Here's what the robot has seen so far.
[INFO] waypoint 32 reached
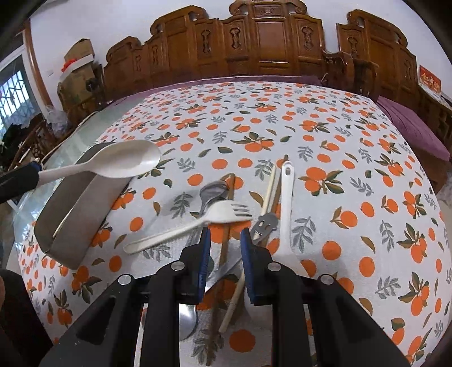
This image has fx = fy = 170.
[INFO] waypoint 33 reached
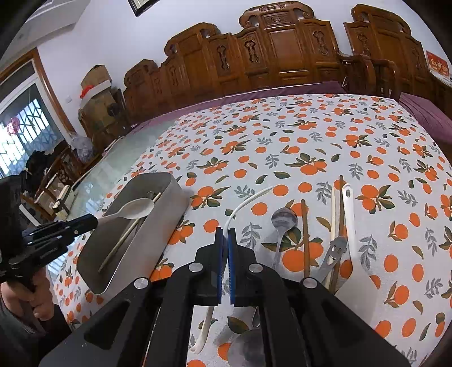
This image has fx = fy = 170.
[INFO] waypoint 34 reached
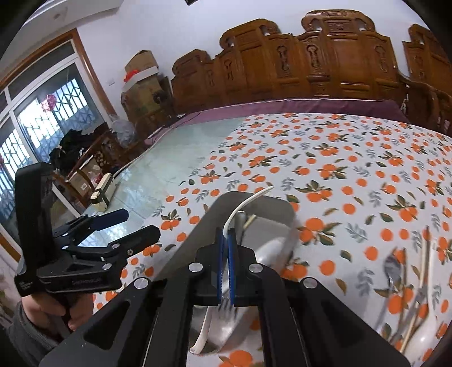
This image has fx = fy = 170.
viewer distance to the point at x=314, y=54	756 millimetres
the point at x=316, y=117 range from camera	468 millimetres
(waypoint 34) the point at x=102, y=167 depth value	1028 millimetres
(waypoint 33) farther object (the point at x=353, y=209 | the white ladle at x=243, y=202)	The white ladle at x=243, y=202
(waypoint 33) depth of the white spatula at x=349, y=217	162 millimetres
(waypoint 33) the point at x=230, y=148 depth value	353 millimetres
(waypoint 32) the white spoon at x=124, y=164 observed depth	130 millimetres
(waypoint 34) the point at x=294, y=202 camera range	271 millimetres
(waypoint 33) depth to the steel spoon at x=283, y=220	197 millimetres
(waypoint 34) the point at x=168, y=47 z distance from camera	1352 millimetres
